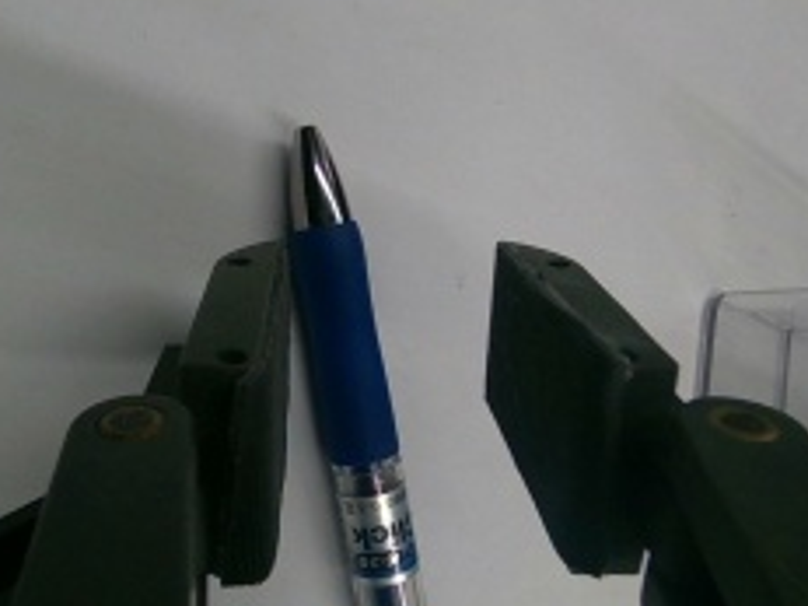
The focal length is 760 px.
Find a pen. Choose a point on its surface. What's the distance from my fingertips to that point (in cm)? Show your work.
Where the fingertips would meet: at (407, 314), depth ≈ 11.2 cm
Pen: at (327, 246), depth ≈ 12.3 cm
Ahead = object depth - fingertip depth = 12.3 - 11.2 = 1.1 cm
Right of the fingertips ≈ -1.2 cm
Down from the fingertips ≈ -1.1 cm
Straight-line distance = sqrt(ahead^2 + right^2 + down^2) = sqrt(1.1^2 + (-1.2)^2 + (-1.1)^2) = 2.0 cm
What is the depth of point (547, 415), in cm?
8.9
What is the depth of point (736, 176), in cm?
21.2
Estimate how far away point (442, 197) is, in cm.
14.9
